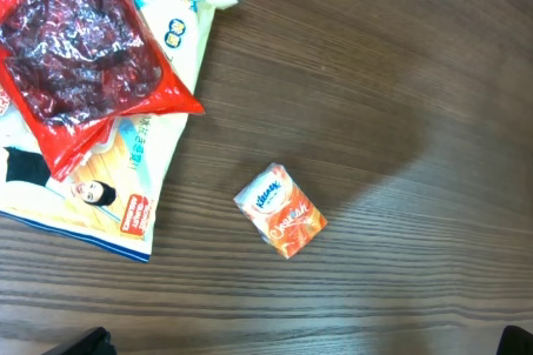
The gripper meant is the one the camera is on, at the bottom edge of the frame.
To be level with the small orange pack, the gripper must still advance 22.9 centimeters.
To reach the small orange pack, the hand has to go left.
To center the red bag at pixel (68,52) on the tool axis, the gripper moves 13.8 centimeters left and 5.9 centimeters up.
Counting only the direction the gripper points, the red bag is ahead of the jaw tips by 17.0 centimeters.
